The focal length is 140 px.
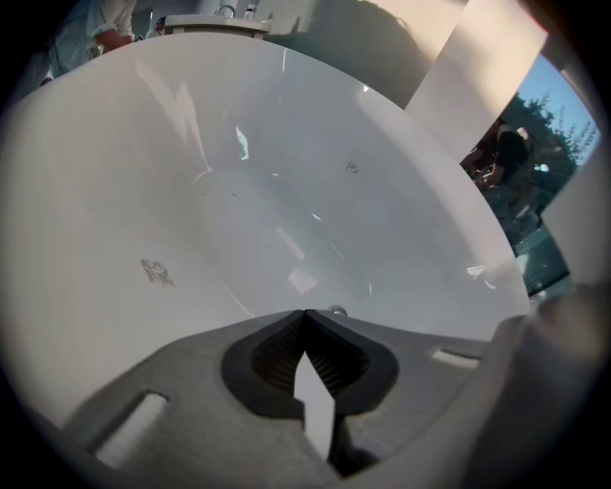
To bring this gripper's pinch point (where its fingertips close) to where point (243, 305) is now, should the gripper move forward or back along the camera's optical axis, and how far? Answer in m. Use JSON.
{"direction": "forward", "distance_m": 0.241}

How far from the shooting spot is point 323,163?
0.44 meters

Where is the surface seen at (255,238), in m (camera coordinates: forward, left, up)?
(0.442, 0.159, 0.010)

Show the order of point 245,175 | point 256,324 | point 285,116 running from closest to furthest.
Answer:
point 256,324 → point 285,116 → point 245,175

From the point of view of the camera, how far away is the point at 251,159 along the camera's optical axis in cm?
53.0

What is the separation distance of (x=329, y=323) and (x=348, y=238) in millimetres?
404

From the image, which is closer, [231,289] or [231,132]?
[231,289]

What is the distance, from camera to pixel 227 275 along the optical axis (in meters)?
0.37

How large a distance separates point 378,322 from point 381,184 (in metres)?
0.42

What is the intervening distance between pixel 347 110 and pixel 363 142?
0.11 m

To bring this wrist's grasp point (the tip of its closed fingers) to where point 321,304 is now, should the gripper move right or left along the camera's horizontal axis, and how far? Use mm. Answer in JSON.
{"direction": "right", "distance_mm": 39}

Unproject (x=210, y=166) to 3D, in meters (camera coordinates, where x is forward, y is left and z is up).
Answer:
(0.470, 0.375, 0.296)

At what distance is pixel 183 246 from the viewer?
33.5 cm

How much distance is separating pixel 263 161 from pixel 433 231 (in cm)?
63.0

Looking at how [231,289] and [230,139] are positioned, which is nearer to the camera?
[231,289]

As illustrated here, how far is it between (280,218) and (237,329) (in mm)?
442

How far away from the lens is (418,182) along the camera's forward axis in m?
0.30

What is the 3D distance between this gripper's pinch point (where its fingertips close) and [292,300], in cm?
30.8

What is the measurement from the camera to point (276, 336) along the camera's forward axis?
6.9cm

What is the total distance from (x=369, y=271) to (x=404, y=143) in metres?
0.38

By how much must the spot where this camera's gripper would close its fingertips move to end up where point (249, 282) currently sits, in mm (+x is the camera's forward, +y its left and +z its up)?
(273, 165, -62)

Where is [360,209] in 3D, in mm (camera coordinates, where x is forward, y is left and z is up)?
(425, -171, 99)

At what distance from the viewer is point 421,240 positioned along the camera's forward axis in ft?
1.09

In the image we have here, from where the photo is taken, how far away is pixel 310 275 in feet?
1.42

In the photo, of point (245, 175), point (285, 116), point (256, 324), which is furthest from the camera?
point (245, 175)

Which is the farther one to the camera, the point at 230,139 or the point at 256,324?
the point at 230,139

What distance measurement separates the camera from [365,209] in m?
0.42
